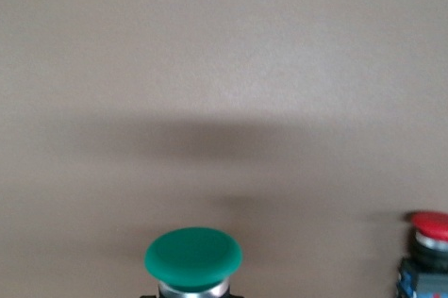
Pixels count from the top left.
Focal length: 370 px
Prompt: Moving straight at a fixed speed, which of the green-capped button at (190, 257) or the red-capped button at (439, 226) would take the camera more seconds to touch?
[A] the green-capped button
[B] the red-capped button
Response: [B]

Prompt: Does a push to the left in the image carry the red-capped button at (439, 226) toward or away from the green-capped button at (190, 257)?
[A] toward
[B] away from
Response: [A]

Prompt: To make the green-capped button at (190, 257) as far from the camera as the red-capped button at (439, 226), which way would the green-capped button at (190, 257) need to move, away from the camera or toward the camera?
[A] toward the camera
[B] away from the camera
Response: [B]

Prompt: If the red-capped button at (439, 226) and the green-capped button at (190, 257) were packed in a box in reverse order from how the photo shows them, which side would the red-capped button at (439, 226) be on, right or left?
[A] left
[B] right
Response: [A]

